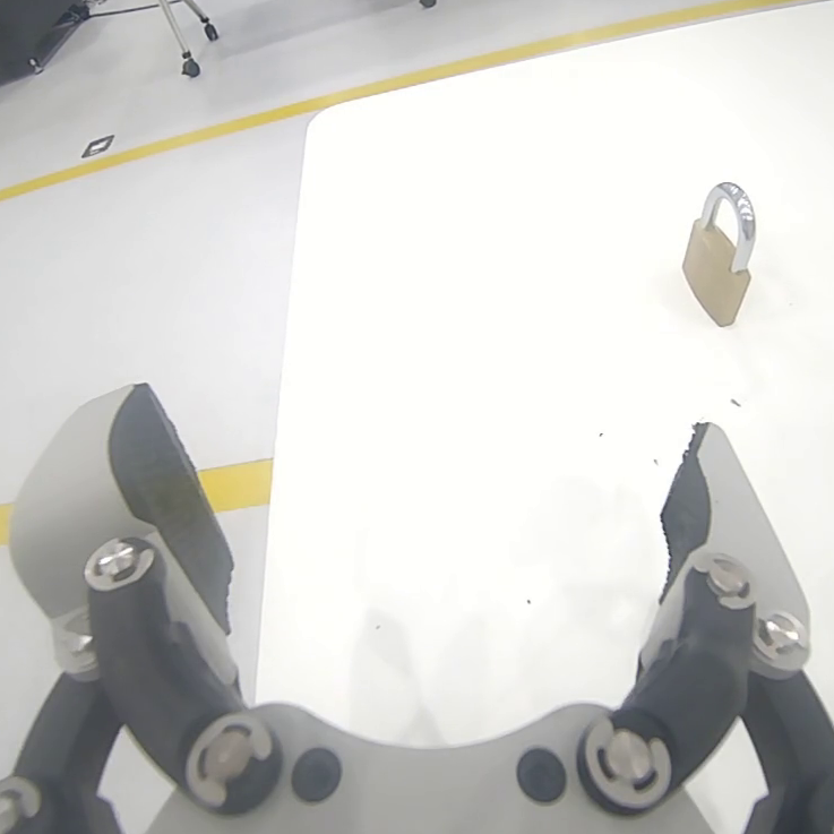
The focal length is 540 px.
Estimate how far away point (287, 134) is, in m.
1.913
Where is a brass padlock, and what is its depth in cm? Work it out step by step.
Pixel: (719, 269)
Edges: (706, 313), (737, 185)
Apparent size = √((737 - 706)² + (313 - 185)²) = 132 px
True size ≈ 6.4 cm
Depth = focal length · true size / apparent size = 540 · 6.4 / 132 = 26.2 cm
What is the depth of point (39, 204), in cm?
202.1
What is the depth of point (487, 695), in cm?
20.8
